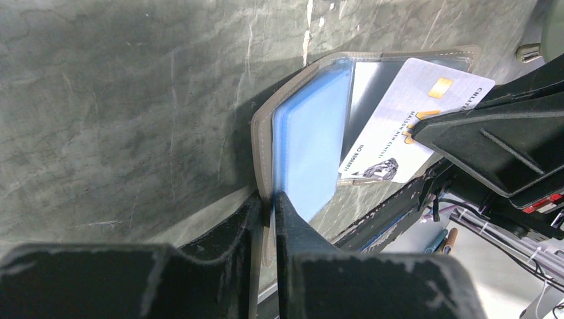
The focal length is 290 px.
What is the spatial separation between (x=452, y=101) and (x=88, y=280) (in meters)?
0.176

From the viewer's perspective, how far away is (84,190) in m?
0.101

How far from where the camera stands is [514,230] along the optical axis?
0.395 meters

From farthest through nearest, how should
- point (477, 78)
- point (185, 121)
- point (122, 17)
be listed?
point (477, 78), point (185, 121), point (122, 17)

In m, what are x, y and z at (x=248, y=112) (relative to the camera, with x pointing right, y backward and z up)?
(-0.015, -0.134, 0.023)

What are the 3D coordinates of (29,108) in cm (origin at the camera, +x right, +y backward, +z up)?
(-7.1, -8.1, 1.5)

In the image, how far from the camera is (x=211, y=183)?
5.55 inches

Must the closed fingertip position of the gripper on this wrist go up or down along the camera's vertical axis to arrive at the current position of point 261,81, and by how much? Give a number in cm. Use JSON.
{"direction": "up", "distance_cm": 5.4}

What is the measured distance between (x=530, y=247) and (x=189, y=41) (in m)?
0.873

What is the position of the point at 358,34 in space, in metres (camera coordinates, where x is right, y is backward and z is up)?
(0.043, -0.160, 0.071)

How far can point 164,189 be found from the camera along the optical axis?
124 millimetres

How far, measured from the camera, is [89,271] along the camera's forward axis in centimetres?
3.3

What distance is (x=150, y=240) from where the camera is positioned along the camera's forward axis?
0.433 ft

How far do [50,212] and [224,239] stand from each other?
0.210ft

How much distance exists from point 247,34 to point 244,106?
0.031 metres

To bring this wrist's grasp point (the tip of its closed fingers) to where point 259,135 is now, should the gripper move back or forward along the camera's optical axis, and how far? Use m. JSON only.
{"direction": "back", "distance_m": 0.024}

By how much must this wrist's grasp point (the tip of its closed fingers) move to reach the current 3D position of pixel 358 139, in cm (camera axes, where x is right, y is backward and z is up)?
(5.4, -2.9, 3.1)

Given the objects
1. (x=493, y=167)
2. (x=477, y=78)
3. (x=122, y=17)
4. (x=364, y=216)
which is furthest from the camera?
(x=364, y=216)

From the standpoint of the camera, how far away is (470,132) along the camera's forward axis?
0.162 metres

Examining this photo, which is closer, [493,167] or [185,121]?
[185,121]

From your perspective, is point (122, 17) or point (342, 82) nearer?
point (122, 17)

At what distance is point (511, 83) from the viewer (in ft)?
0.542

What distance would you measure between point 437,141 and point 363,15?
83 millimetres

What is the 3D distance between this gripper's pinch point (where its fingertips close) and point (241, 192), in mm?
18

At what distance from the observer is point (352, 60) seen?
0.529 ft

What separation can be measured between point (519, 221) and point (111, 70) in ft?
1.608

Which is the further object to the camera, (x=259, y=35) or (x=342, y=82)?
(x=342, y=82)
